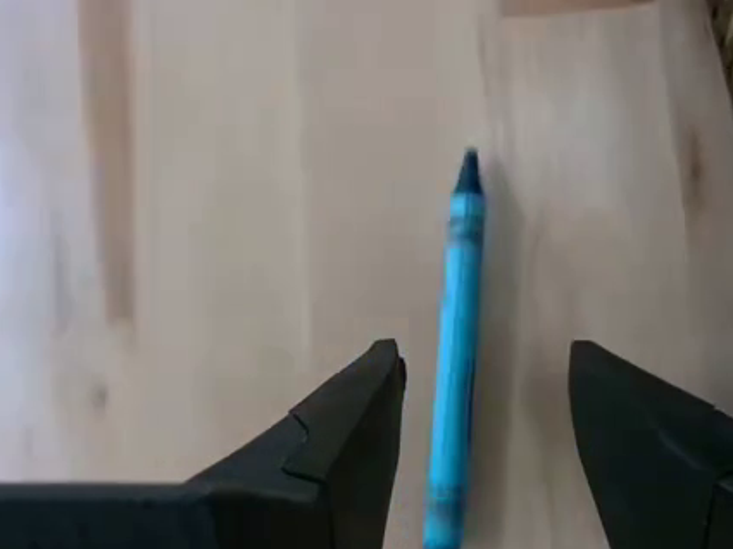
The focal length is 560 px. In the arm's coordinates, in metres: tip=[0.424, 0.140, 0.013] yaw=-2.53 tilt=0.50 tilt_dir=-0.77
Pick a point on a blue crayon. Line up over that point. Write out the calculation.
Blue crayon: at (454, 356)
Spot straight below the gripper: (493, 369)
Gap right in the picture ≈ -0.009 m
Gap up in the picture ≈ 0.004 m
Picture right, in the arm's axes = (cos(yaw), sin(yaw)) = (cos(-2.53), sin(-2.53)) = (-0.819, -0.574)
Picture up, in the arm's axes = (-sin(yaw), cos(yaw)) = (0.574, -0.819)
Move = gap right × picture right + gap up × picture up = -0.009 × (-0.819, -0.574) + 0.004 × (0.574, -0.819) = (0.010, 0.002) m
Goal = tip + move = (0.424, 0.140) + (0.010, 0.002) = (0.434, 0.142) m
Length of the move = √(0.010² + 0.002²) = 0.010 m
Lined up before moving (within 0.02 m)? 0.010 < 0.02, so yes
